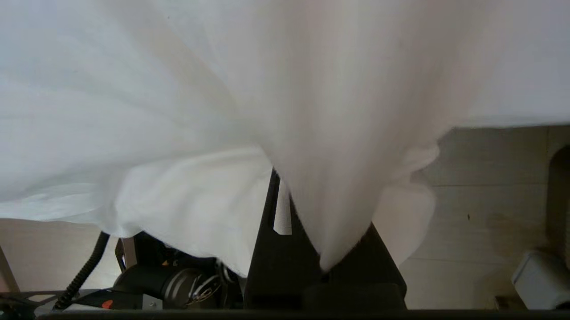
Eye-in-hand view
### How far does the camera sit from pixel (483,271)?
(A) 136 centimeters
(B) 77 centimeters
(B)

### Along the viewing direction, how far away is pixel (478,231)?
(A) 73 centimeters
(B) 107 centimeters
(A)

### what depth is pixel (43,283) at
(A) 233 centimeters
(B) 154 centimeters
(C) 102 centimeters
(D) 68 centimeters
(B)

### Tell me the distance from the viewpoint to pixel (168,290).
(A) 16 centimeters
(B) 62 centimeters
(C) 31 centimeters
(B)

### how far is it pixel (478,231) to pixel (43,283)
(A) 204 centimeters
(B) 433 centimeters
(A)

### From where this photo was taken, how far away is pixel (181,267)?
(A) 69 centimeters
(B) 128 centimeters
(A)

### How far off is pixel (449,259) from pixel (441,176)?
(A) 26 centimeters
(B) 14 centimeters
(A)

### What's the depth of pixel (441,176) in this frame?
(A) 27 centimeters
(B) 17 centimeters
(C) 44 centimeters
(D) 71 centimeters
(D)

